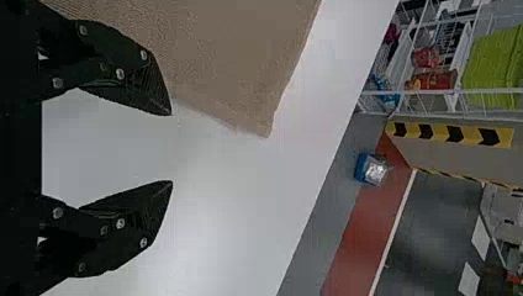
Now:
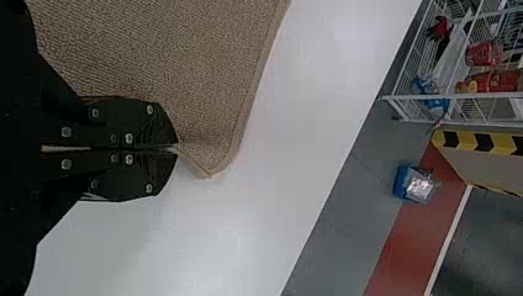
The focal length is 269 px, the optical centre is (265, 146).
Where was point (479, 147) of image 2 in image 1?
[422, 135]
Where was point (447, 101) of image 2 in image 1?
[397, 97]
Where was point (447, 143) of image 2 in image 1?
[397, 133]
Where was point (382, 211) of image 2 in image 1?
[345, 193]
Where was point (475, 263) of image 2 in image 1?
[418, 236]
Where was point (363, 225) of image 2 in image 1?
[329, 205]
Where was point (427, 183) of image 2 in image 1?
[382, 168]
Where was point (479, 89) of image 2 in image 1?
[421, 86]
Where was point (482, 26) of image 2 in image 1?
[423, 34]
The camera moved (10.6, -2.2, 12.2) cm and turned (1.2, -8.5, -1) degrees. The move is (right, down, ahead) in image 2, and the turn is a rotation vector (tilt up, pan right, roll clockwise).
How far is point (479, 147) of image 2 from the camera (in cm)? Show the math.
Same point in image 1: (422, 135)
Lens distortion: small
With the camera's turn undone = (422, 135) rotated by (-1.2, 8.5, 1) degrees = (481, 143)
Parallax in y = 143 - 147 = -4 px, too small to triangulate
Depth by eye ≈ 173.3 cm
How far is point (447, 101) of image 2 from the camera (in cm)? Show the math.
Same point in image 1: (397, 97)
Lens distortion: small
With the camera's turn undone = (397, 97) rotated by (-1.2, 8.5, 1) degrees = (451, 101)
Parallax in x = 451 - 447 = 4 px, too small to triangulate
Depth by eye ≈ 127.2 cm
